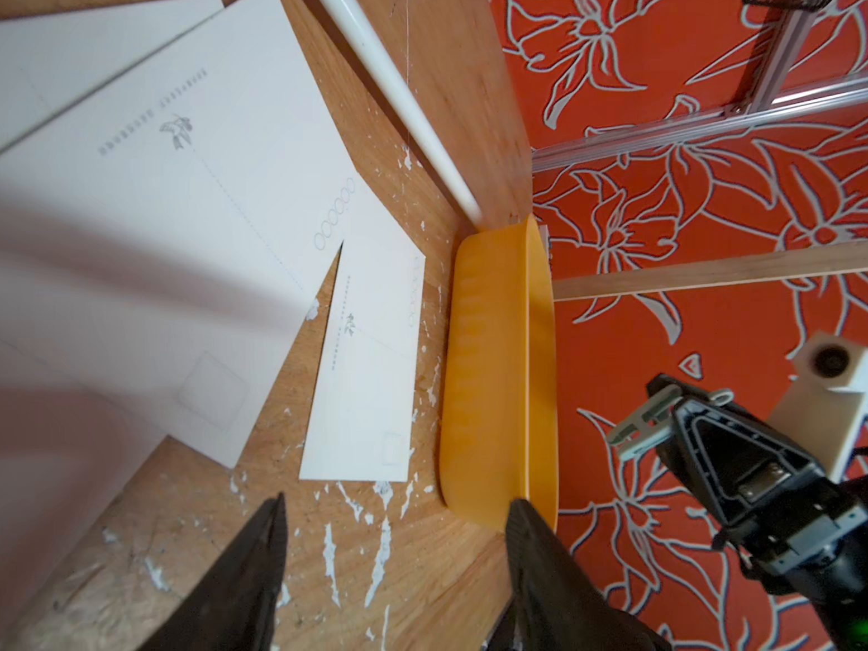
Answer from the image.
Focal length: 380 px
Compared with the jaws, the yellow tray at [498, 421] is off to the right.
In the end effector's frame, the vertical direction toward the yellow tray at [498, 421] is down.
